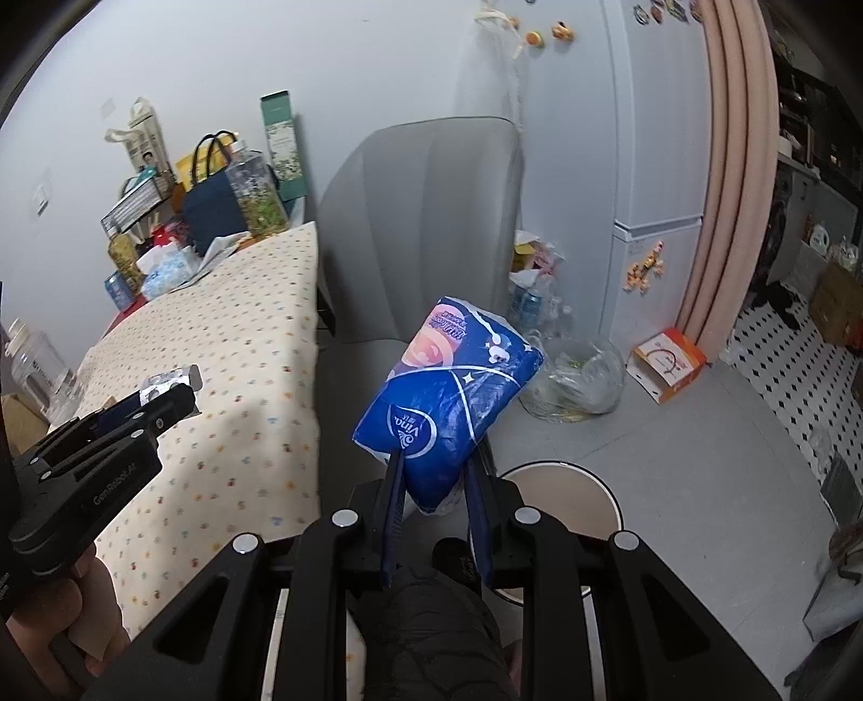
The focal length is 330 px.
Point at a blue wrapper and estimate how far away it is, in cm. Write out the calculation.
Position in the image: (465, 363)
Opposite edges: (404, 452), (500, 317)
Span in the image = √((500 − 404)² + (452 − 317)²) = 166 px
Actual span ≈ 6.1 cm
Distance = focal length × actual span / span in the image = 330 × 6.1 / 166 = 12.1 cm
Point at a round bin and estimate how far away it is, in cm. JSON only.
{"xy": [561, 490], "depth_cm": 54.3}
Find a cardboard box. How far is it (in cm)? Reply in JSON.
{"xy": [666, 361], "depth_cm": 95.6}
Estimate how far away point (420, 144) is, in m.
0.498
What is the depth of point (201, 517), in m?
0.188
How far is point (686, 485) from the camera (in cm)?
75.1
